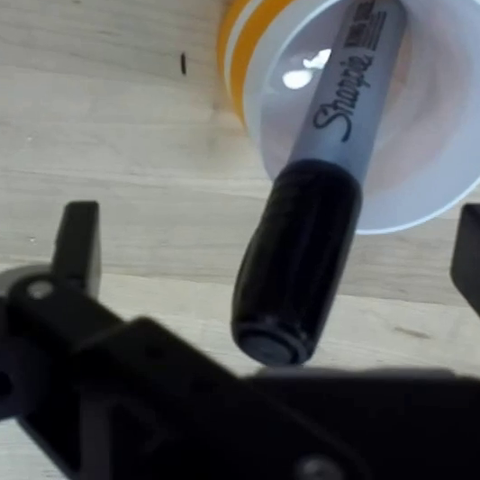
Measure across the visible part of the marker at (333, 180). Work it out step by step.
Real size: about 2.0 cm
Endpoints: (286, 165), (363, 191)
Size in the image = sqrt((363 - 286)^2 + (191 - 165)^2) = 81 px
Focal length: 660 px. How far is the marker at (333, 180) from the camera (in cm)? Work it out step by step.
Depth = focal length * real size / size in the image = 660 * 2.0 / 81 = 16.3 cm
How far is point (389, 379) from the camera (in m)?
0.096
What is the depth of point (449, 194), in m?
0.190
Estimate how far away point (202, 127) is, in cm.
26.2
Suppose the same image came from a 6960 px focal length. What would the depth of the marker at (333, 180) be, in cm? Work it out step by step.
Depth = focal length * real size / size in the image = 6960 * 2.0 / 81 = 171.9 cm
